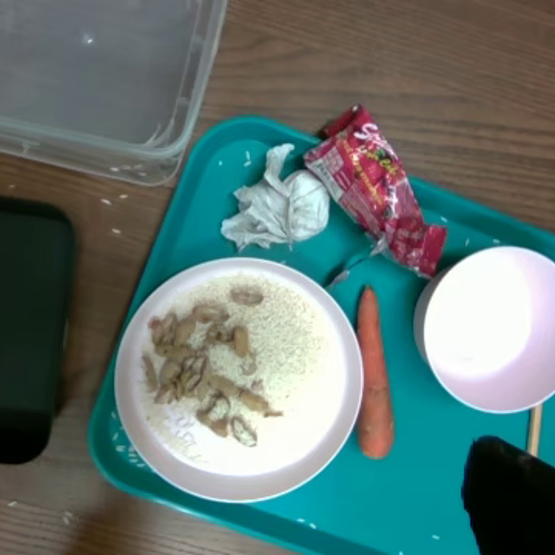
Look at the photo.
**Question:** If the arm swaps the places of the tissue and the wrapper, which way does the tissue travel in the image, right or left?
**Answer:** Right

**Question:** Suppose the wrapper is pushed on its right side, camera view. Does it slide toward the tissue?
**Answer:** Yes

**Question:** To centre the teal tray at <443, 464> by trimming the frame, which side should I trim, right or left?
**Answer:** Left

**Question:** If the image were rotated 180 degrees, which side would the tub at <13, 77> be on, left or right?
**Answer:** Right

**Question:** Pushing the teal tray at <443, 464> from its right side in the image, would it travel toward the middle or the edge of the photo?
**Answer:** The middle

